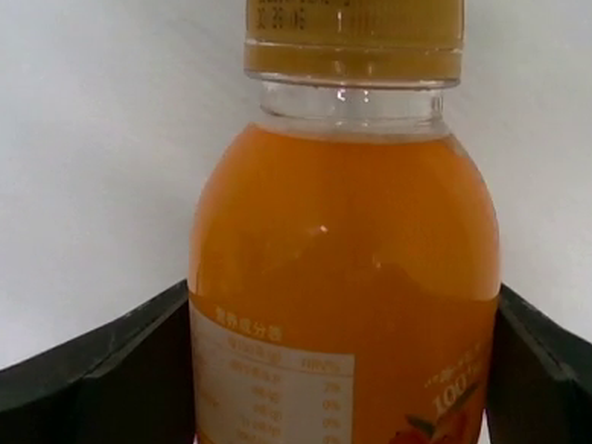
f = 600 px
**Measure the stubby orange bottle seen at 343,266 to the spot at 120,263, straight line.
A. 276 mm
B. 155 mm
C. 87 mm**
B

**Estimate how far from the lens the stubby orange bottle seen at 343,266 is.
A. 143 mm
B. 99 mm**
B

**Judging from the image, how far is the spot at 143,88 from the spot at 241,152?
A. 104 mm
B. 1098 mm
C. 500 mm
D. 227 mm**
A

**From where this photo was taken, how far away is the spot at 143,88?
A. 206 mm
B. 305 mm**
A

**Depth reading at the spot at 241,152?
A. 213 mm
B. 116 mm
C. 390 mm
D. 715 mm**
B

**What's the camera depth reading for the spot at 509,130?
A. 320 mm
B. 188 mm**
B

**Quick check: how far is the spot at 9,91 from the spot at 509,130?
A. 330 mm
B. 87 mm
C. 169 mm
D. 644 mm**
C

**Depth of the spot at 9,91 from the viewer?
A. 216 mm
B. 313 mm
C. 102 mm
D. 149 mm**
A

